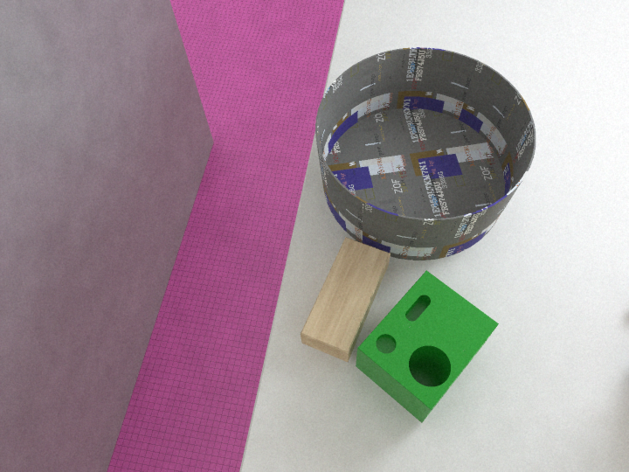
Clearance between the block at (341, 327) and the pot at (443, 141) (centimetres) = 0.9
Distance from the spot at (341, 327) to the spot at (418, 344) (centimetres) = 7.8
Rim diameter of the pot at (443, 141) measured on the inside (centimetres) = 21.6
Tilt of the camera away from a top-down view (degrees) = 29
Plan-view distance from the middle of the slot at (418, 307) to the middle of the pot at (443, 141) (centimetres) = 18.1
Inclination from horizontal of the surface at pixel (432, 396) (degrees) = 0
